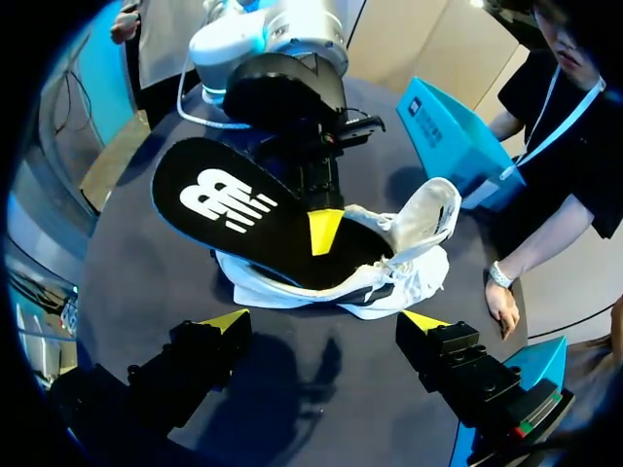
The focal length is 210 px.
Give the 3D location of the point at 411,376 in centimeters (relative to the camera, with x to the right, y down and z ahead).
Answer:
(11.8, 18.8, 21.8)

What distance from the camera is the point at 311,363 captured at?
204 mm

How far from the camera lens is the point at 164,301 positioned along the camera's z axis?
0.608 ft

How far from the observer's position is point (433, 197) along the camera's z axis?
153mm

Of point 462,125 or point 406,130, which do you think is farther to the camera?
point 462,125

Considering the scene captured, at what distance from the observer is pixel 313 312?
0.758 ft

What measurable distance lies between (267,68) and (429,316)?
0.343m

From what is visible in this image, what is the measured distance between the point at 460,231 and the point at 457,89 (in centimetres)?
194.7

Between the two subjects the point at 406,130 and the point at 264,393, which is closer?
the point at 264,393

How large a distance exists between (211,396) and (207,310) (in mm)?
106

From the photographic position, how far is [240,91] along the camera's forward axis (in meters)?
0.102

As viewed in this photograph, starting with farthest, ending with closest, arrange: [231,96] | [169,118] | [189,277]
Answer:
[169,118] → [189,277] → [231,96]

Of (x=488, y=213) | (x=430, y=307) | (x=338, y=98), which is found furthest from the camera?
(x=488, y=213)

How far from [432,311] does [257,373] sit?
0.843 feet

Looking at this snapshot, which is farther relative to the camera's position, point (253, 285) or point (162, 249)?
point (162, 249)

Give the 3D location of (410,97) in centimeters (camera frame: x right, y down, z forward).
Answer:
(25.1, -41.9, 46.2)

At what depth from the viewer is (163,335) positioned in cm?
16.7

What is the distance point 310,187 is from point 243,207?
2.55 inches

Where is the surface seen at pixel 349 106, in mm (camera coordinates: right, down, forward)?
(67, -365, 475)

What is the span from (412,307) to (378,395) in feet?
0.435

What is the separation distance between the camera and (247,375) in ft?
0.589

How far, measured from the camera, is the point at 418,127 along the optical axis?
1.439ft

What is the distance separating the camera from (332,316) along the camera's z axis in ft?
0.768
